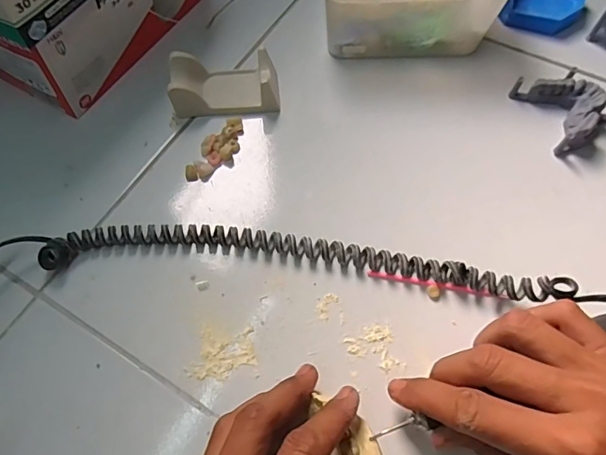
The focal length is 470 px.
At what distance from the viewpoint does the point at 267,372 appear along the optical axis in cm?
30.8

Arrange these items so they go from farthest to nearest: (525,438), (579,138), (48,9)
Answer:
1. (579,138)
2. (48,9)
3. (525,438)

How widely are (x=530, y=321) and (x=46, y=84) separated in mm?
385

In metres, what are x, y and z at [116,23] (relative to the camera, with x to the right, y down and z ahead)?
(-0.156, -0.170, 0.383)

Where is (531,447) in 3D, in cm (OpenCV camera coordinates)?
(10.5, 10.2, 23.0)

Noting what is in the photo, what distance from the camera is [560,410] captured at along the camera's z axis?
0.238 meters

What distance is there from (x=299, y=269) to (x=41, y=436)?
50.3 centimetres

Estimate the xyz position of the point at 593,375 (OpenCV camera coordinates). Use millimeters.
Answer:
(141, 72, 246)

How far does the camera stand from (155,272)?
0.337 metres

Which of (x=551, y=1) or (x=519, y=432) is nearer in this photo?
(x=519, y=432)

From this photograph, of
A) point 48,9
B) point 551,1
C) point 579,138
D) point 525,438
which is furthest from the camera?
point 551,1

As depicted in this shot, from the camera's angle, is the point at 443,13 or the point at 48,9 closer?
the point at 48,9

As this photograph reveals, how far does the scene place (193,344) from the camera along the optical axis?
314mm

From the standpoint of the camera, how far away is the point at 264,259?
345 millimetres

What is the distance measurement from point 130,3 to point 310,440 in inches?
14.13

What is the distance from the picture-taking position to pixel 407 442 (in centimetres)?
29.3

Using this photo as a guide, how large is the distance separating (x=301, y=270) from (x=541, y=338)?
15.2 centimetres

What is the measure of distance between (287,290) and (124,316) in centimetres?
11.6

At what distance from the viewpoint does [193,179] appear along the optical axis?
0.375 metres

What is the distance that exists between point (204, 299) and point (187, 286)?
0.053 feet

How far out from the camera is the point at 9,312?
0.318 meters

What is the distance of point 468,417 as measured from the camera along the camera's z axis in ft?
0.815

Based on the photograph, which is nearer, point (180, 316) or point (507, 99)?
point (180, 316)
